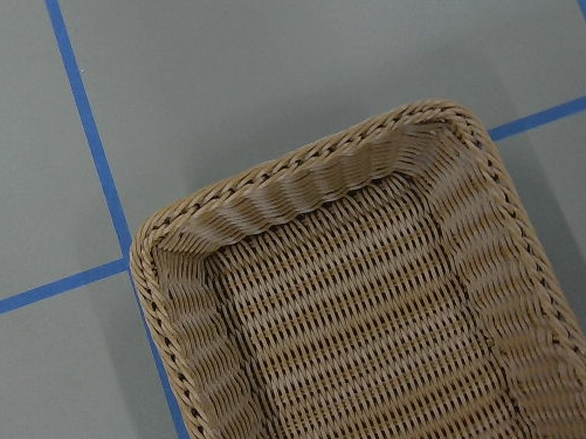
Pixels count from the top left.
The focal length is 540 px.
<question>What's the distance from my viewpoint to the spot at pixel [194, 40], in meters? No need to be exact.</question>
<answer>0.43 m</answer>
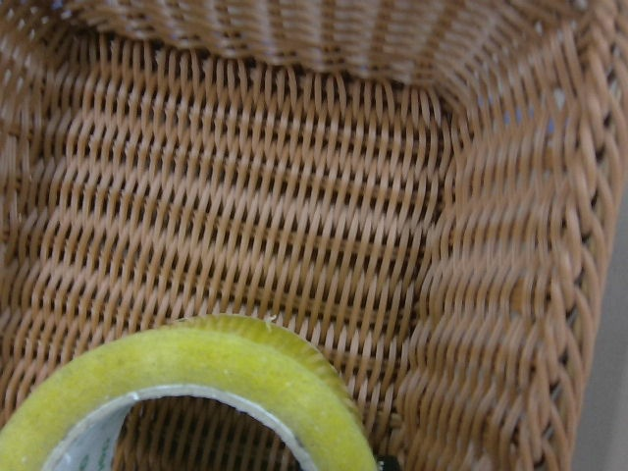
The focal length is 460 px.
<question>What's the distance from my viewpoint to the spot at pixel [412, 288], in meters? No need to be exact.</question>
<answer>0.18 m</answer>
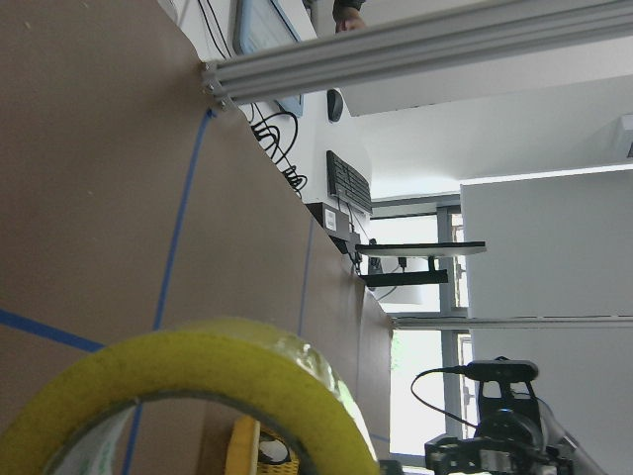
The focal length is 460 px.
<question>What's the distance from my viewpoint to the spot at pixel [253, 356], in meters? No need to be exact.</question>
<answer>0.12 m</answer>
